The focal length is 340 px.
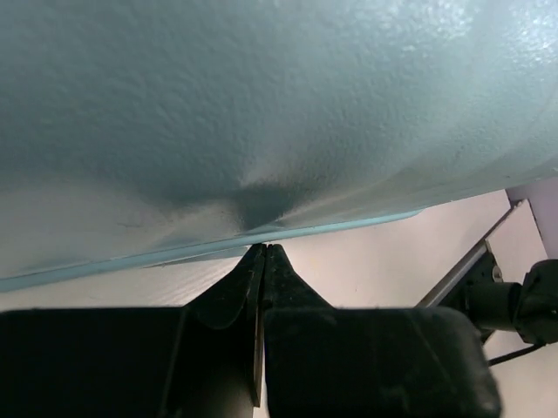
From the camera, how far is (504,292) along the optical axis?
0.413m

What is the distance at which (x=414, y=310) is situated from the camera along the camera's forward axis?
0.033m

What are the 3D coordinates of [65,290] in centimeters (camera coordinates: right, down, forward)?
(-13.9, 5.7, 21.8)

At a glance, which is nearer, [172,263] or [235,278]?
[235,278]

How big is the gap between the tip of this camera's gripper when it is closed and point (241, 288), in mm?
57

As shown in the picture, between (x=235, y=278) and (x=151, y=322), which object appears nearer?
(x=151, y=322)

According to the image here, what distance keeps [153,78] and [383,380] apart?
54mm

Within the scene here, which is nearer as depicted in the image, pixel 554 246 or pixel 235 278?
pixel 235 278

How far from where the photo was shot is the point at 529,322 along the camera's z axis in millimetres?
373

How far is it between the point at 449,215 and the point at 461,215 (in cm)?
3.4

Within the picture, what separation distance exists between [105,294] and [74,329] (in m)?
0.228

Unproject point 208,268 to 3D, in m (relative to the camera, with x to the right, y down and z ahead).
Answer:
(-0.057, 0.052, 0.275)

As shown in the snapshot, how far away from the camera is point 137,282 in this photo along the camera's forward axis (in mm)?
244

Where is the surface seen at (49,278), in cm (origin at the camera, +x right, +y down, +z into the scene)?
(-14.3, 4.7, 20.9)

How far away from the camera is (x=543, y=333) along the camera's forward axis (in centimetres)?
36.5

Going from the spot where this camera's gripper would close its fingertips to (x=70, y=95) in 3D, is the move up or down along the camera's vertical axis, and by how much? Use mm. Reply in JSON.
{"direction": "up", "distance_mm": 34}

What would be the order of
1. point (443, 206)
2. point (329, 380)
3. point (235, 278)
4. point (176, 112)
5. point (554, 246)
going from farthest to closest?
1. point (554, 246)
2. point (443, 206)
3. point (235, 278)
4. point (176, 112)
5. point (329, 380)

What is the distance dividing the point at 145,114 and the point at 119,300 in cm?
21.2

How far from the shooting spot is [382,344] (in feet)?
0.100

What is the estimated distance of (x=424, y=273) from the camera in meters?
0.429

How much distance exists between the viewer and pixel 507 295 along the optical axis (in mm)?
408

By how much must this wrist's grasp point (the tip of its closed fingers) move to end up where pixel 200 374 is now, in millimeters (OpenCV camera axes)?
(-4, 6, -105)

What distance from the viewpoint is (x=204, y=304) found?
8.1 centimetres

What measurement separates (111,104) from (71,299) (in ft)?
0.686

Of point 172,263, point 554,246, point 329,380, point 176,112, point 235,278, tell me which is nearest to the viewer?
point 329,380

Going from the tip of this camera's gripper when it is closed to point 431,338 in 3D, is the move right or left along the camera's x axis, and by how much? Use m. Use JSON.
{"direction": "right", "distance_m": 0.020}

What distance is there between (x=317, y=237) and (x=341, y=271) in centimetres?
4.6
